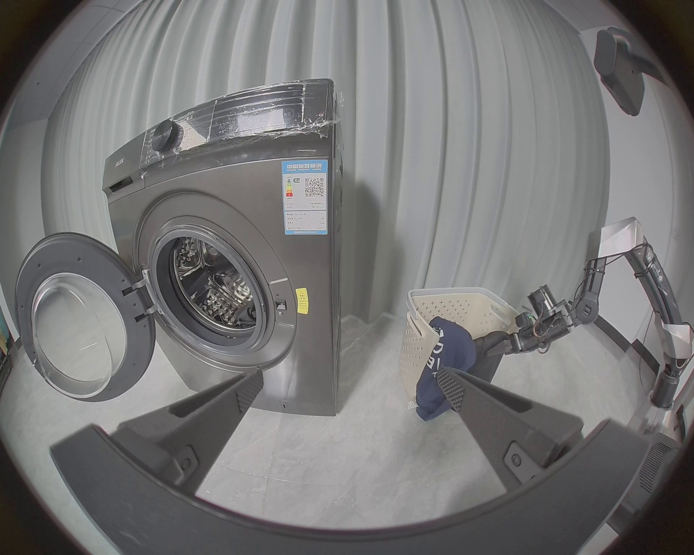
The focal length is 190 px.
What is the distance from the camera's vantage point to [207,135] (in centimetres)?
20.1

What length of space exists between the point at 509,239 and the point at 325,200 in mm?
1103

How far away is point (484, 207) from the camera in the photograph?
30.57 inches

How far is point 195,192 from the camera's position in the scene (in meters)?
0.25

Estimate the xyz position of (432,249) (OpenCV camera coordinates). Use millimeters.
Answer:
(444, -142, 907)

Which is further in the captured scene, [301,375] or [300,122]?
[301,375]

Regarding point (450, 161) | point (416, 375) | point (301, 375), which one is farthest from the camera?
point (450, 161)

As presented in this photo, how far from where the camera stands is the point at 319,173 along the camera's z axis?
241mm

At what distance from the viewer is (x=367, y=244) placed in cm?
84.1

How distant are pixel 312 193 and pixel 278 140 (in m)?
0.09

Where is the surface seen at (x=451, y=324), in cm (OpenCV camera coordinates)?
(26.5, 12.0, 42.8)

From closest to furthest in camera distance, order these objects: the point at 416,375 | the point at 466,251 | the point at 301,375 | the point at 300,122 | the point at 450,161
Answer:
the point at 300,122
the point at 301,375
the point at 416,375
the point at 450,161
the point at 466,251

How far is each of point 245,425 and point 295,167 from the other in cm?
74.6

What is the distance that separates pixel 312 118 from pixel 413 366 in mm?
683

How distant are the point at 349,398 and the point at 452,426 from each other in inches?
15.13

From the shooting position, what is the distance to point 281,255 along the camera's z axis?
29.6 cm

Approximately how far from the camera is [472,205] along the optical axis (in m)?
0.75

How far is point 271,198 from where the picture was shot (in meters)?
0.26

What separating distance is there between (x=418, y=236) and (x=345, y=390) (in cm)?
72.9

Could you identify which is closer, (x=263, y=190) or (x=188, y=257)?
(x=263, y=190)

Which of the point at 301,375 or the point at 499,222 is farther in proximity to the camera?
the point at 499,222

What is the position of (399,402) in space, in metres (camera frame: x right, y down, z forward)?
(0.196, 0.457, 0.592)

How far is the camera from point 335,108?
0.696 ft
